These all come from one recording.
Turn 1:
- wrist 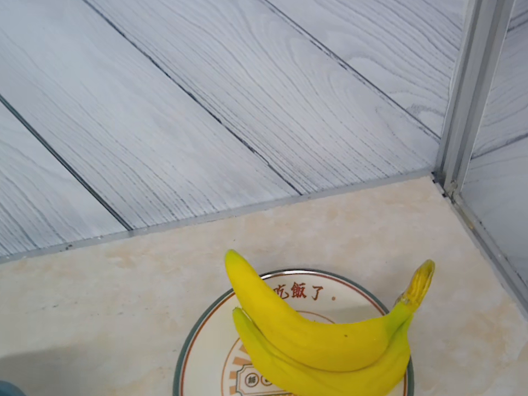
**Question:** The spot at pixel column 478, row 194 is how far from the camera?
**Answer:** 44.8 cm from the camera.

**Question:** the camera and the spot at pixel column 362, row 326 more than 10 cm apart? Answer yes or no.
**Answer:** yes

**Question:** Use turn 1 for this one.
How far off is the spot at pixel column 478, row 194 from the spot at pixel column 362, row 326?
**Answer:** About 29.3 cm.

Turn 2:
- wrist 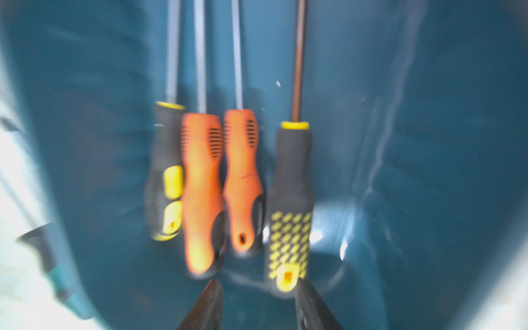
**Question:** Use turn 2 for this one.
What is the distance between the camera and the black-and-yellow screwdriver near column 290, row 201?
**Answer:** About 10.3 cm.

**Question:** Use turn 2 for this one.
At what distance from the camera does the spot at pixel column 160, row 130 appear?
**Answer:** About 11.5 cm.

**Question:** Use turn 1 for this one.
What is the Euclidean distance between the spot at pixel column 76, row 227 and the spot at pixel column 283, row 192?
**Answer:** Just about 27.1 cm.

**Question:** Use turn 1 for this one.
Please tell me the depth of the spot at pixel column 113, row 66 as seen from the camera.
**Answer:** It's roughly 41.8 cm from the lens.

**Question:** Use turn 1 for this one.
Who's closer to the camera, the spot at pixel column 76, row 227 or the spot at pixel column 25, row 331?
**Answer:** The spot at pixel column 25, row 331 is closer.

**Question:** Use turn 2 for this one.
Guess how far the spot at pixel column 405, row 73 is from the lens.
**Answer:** About 9.7 cm.

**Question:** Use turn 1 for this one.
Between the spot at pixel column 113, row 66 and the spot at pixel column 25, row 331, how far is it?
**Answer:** The distance is about 27.1 cm.

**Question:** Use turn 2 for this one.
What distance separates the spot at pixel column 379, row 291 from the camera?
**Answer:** I'd estimate 9.8 cm.

